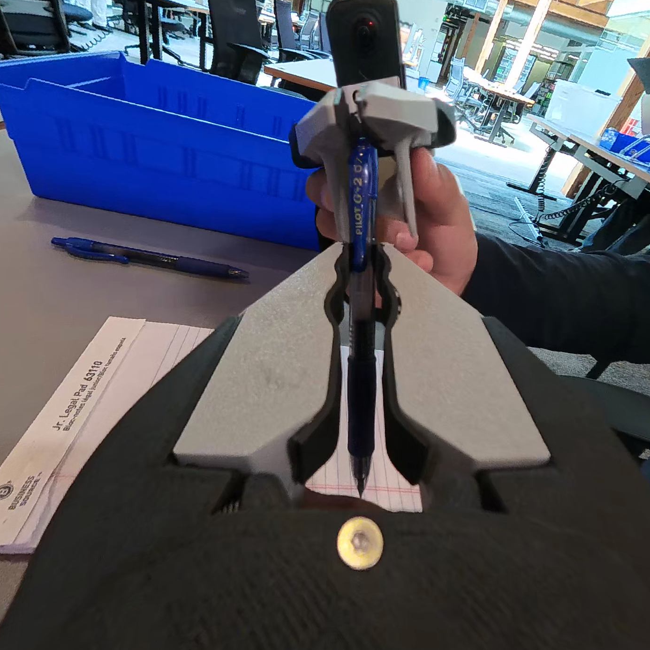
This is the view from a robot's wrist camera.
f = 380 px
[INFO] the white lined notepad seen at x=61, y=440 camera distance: 0.20 metres
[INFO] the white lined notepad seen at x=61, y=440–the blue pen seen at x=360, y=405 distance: 0.15 metres
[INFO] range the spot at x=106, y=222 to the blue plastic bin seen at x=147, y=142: 0.08 metres
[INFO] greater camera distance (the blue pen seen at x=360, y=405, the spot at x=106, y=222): the spot at x=106, y=222
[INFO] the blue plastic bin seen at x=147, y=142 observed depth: 0.30 metres
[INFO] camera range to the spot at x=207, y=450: 0.07 metres
